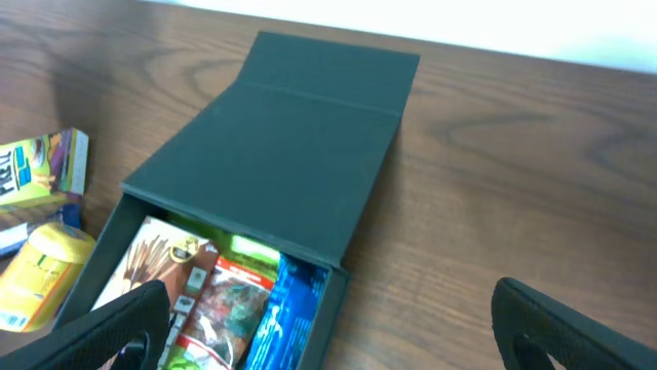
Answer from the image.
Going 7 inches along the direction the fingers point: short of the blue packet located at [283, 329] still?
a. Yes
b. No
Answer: b
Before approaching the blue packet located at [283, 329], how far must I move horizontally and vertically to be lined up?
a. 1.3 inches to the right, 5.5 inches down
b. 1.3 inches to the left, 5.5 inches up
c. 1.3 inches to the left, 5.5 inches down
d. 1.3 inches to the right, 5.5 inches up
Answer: c
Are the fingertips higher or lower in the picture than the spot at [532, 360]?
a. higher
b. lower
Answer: a
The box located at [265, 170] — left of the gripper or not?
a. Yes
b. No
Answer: a
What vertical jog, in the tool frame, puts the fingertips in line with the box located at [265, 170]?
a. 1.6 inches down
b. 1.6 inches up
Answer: a
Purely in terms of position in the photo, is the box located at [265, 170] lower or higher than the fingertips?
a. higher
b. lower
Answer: a
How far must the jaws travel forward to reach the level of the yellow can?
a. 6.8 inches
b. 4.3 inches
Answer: a
